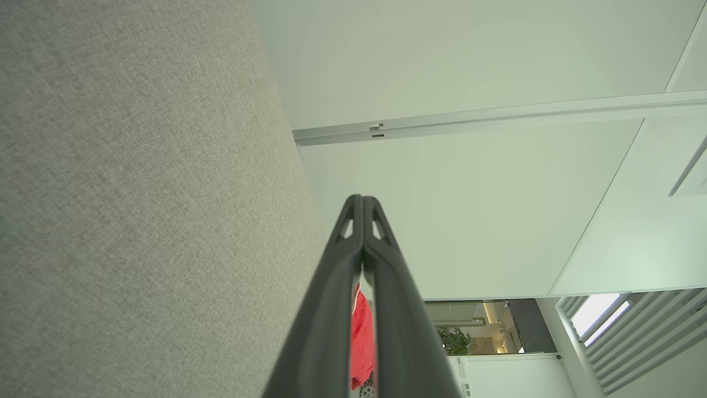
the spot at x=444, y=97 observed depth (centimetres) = 66.7
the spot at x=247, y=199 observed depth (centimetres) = 24.9
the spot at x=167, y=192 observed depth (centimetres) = 16.5
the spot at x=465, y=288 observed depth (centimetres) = 117.4
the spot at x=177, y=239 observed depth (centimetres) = 17.1
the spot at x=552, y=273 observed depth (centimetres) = 105.4
